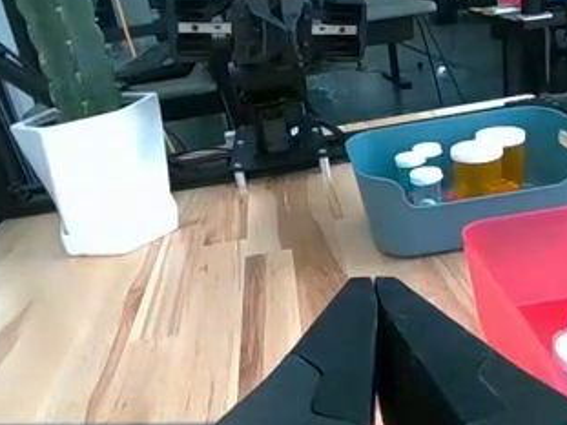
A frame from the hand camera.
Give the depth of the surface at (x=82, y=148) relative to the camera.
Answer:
About 0.568 m from the camera.
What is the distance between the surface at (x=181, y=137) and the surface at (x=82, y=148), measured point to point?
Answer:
Roughly 0.558 m.
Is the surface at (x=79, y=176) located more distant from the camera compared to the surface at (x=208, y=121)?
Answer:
Nope
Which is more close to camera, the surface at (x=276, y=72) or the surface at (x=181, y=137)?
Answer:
The surface at (x=276, y=72), it seems.
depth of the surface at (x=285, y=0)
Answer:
Looks like 0.549 m.
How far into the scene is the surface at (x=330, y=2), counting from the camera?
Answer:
The surface at (x=330, y=2) sits about 0.566 m away.
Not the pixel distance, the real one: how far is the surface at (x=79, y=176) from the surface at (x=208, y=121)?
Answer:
Just about 0.563 m.
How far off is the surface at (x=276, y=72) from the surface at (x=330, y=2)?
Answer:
Looks like 0.152 m.
